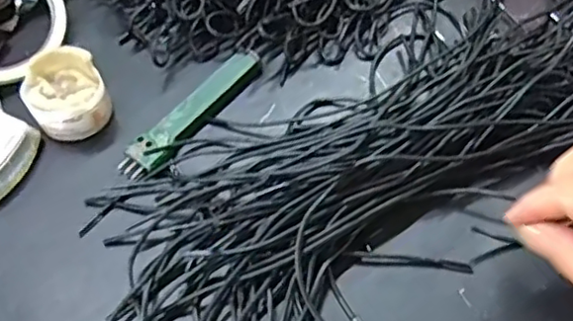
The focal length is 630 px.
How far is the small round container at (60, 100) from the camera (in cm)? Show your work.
Edges: (44, 51), (85, 139)
Actual size parallel to the image plane ≈ 5.8 cm
Size in pixels = √((85 - 44)² + (139 - 51)²) = 97 px
Depth = focal length × actual size / size in pixels = 630 × 5.8 / 97 = 37.7 cm
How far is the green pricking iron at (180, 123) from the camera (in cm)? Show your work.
Edges: (121, 174), (258, 57)
Actual size parallel to the image plane ≈ 10.8 cm
Size in pixels = √((258 - 121)² + (174 - 57)²) = 180 px
Depth = focal length × actual size / size in pixels = 630 × 10.8 / 180 = 37.8 cm
